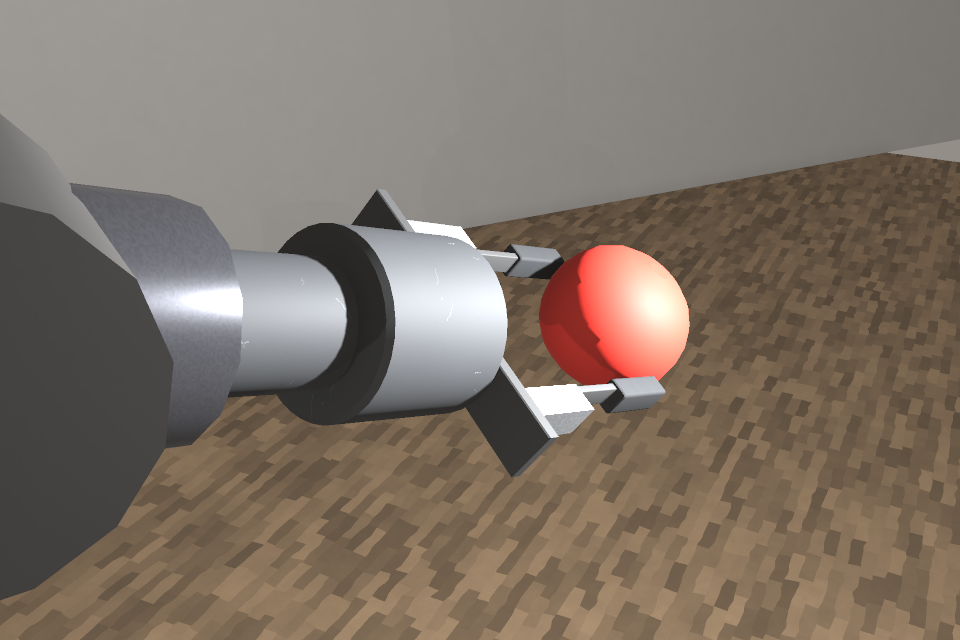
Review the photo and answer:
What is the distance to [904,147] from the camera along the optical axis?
4005 millimetres

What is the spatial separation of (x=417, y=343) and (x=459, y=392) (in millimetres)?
39

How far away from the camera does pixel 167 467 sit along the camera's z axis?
197.8cm

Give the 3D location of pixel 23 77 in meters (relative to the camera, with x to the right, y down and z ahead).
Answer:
(-1.108, -0.589, 2.404)

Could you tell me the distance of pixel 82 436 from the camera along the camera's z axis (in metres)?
0.216

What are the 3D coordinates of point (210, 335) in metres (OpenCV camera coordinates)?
(-0.071, 0.004, 0.262)

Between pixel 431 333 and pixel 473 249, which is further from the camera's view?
pixel 473 249

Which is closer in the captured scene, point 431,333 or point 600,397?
point 431,333

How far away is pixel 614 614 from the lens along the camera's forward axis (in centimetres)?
161.8

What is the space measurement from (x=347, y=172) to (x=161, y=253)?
269.9 centimetres

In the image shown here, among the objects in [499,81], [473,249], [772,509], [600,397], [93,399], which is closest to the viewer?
[93,399]

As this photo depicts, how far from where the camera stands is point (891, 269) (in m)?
2.905

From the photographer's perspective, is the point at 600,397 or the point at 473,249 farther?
the point at 600,397

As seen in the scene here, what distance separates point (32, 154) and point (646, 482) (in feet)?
5.857

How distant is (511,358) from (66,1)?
1.373 meters

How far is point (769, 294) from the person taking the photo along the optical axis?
274.1cm

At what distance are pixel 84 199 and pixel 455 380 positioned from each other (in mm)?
146

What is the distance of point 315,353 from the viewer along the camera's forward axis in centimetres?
31.1

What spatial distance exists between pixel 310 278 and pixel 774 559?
160.1 centimetres

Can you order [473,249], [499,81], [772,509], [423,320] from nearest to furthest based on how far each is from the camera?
[423,320] → [473,249] → [772,509] → [499,81]

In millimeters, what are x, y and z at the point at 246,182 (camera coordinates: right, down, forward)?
(-654, -385, 2773)

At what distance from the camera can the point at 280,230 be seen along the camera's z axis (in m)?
2.879

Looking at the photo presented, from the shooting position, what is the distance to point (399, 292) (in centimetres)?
32.3
